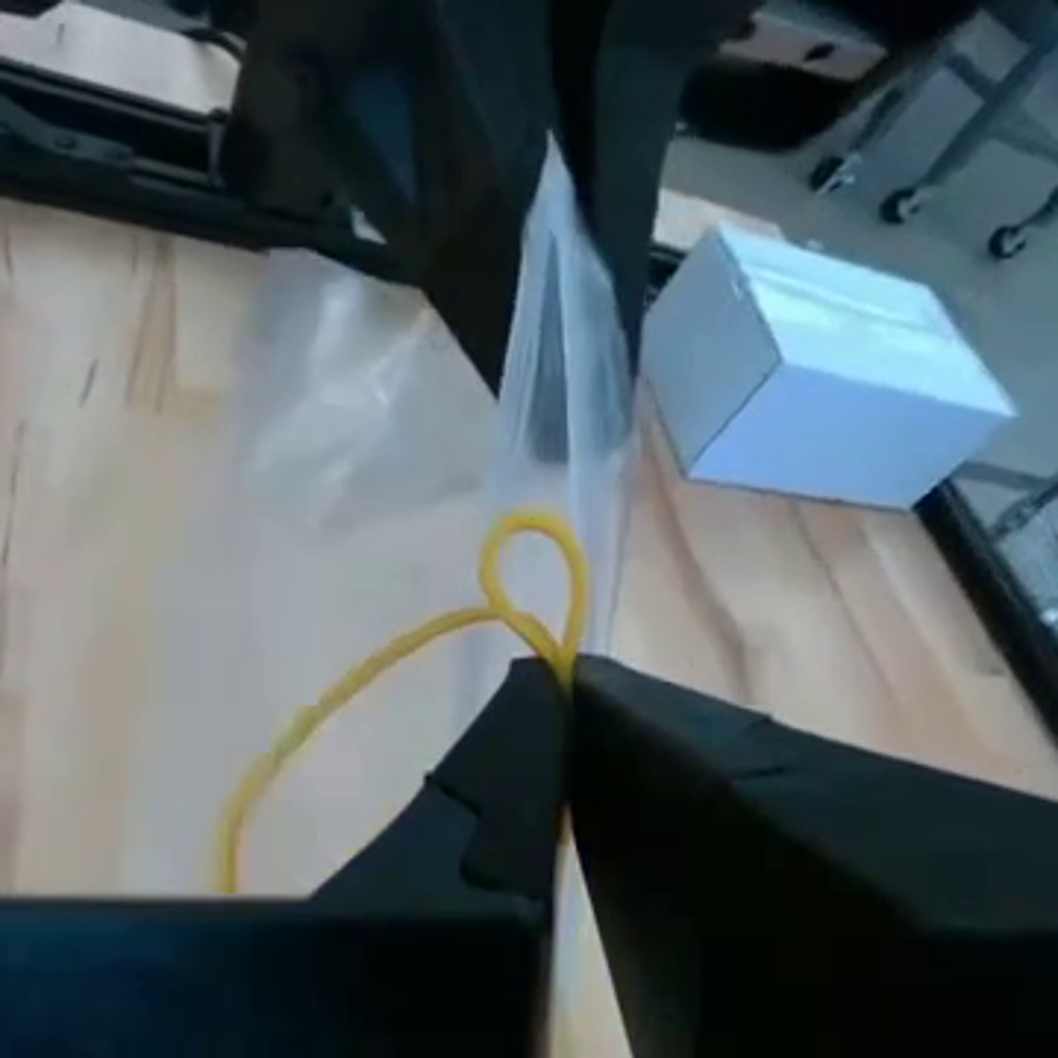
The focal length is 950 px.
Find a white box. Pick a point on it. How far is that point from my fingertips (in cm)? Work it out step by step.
Where the fingertips would meet: at (557, 697), depth ~ 10.9 cm
White box: at (827, 392), depth ~ 43.3 cm
Ahead = object depth - fingertip depth = 43.3 - 10.9 = 32.4 cm
Right of the fingertips ~ 15.5 cm
Down from the fingertips ~ -8.4 cm
Straight-line distance = sqrt(ahead**2 + right**2 + down**2) = sqrt(32.4**2 + 15.5**2 + (-8.4)**2) = 36.9 cm
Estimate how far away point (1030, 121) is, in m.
3.27
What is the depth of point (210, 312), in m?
0.40
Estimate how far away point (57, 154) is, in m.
0.39
